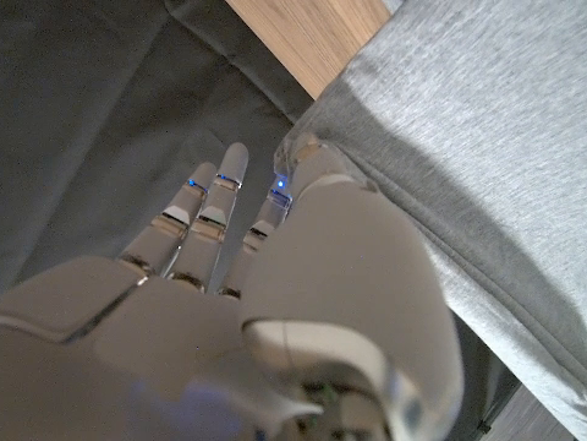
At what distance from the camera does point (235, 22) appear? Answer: About 362 mm.
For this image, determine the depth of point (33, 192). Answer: About 309 mm.
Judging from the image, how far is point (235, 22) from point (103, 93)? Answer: About 195 mm.
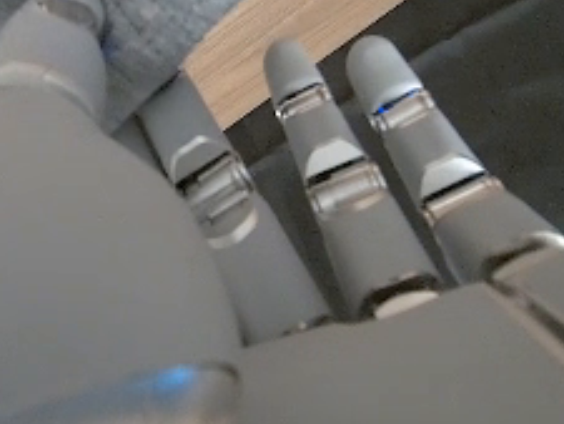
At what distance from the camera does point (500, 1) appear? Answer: About 569 mm.
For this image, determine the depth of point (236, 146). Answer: About 601 mm.
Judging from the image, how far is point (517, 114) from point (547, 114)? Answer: About 21 mm.
